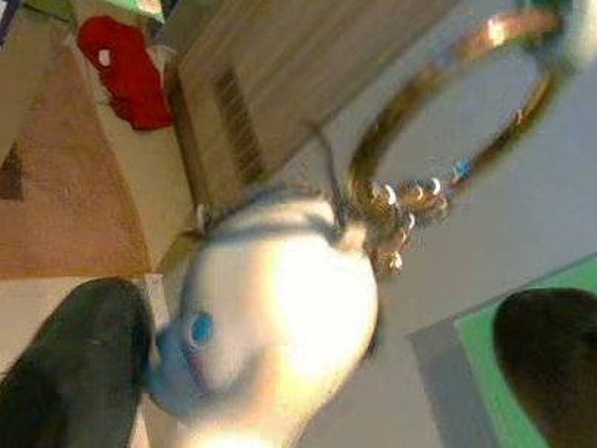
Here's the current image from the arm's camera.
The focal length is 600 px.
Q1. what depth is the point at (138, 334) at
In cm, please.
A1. About 9.1 cm

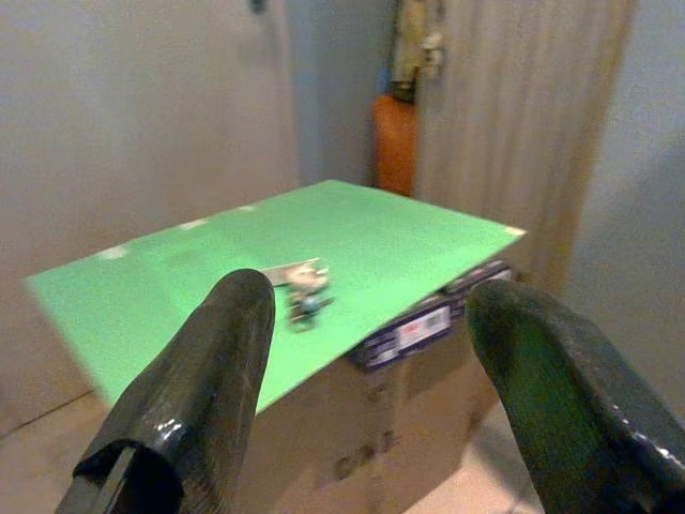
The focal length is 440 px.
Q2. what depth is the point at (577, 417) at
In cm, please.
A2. About 6.5 cm

